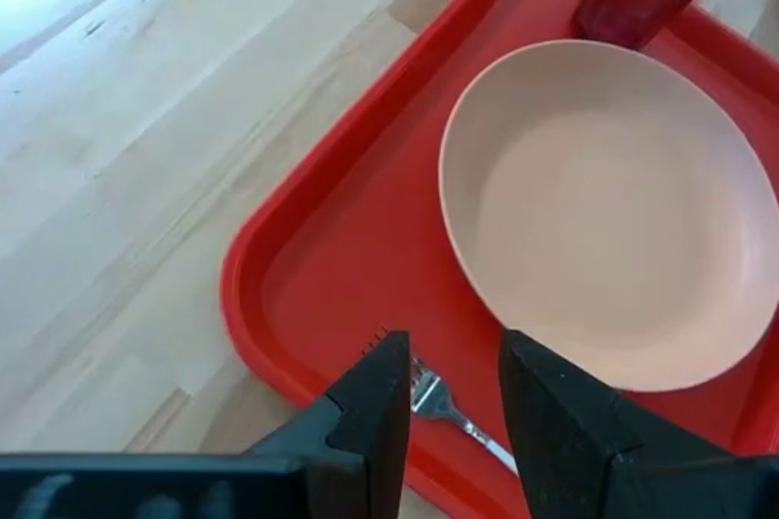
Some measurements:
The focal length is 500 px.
### Sideways distance, fingertips to the handle at (x=621, y=13)?
Right by 145 mm

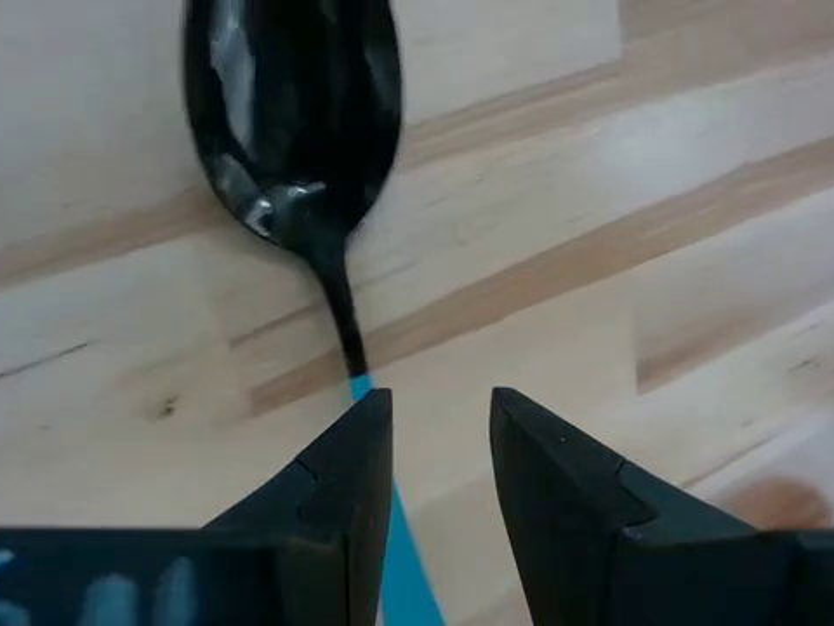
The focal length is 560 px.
### Sideways distance, fingertips to the teal handle at (x=398, y=588)?
Left by 10 mm

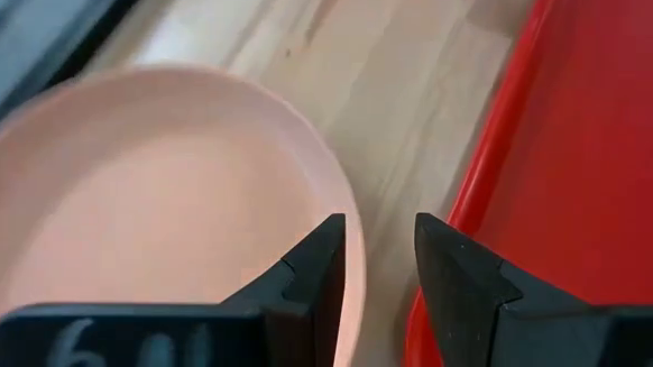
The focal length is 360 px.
### Sideways distance, fingertips to the tray at (x=581, y=199)?
Right by 138 mm

